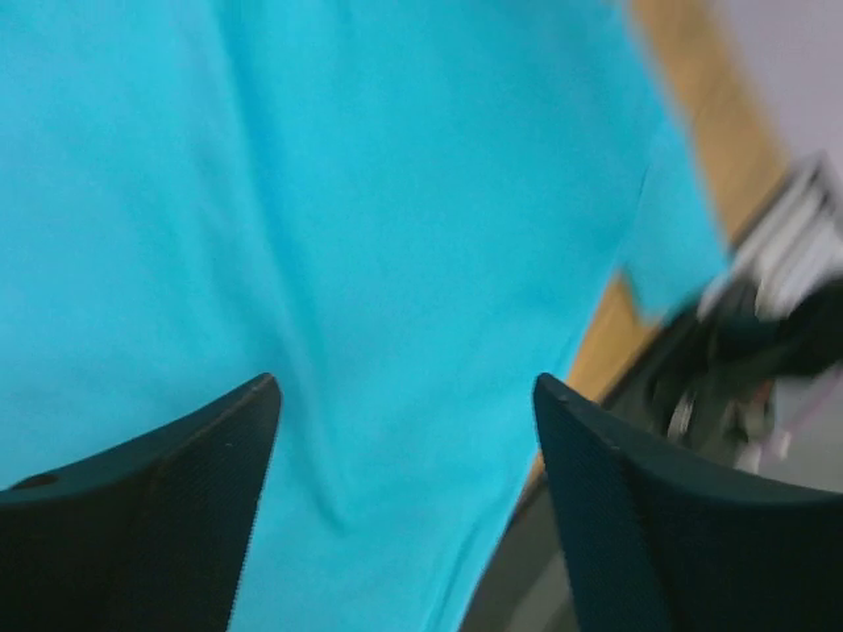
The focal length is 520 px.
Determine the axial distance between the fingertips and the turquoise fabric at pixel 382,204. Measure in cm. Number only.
18.4
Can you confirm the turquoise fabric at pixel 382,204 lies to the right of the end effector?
No.
